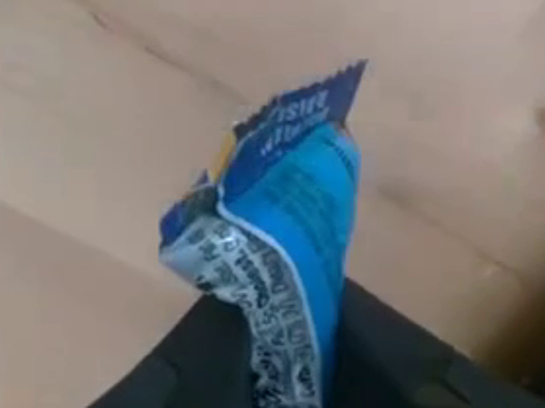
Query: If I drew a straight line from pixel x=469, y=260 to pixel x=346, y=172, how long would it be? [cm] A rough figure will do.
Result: 8 cm.
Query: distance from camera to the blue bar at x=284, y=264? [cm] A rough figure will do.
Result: 8 cm.
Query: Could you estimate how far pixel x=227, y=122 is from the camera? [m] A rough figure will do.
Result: 0.14 m.
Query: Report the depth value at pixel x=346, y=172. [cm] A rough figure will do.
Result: 10 cm.
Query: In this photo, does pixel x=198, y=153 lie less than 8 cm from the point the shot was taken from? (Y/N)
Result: N.
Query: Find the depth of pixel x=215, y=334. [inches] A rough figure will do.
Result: 3 in.
